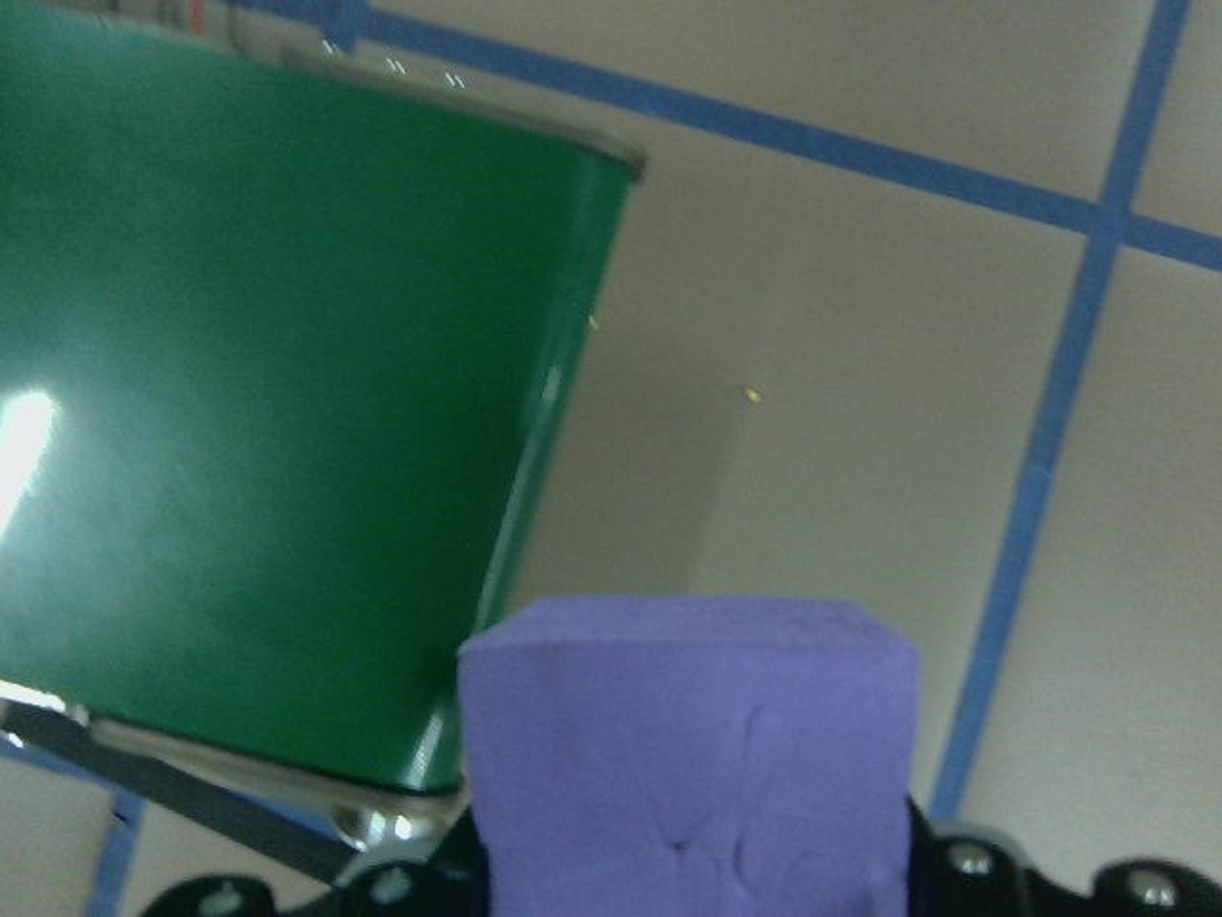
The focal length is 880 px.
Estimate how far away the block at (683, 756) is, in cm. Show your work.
Actual span: about 5.5 cm
Edge pixels: (466, 756), (911, 756)
Span in the image = 911 - 466 = 445 px
Distance from the camera = focal length * actual span / span in the image = 880 * 5.5 / 445 = 10.9 cm
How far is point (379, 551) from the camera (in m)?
0.199
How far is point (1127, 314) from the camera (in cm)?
26.6
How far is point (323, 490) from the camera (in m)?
0.199
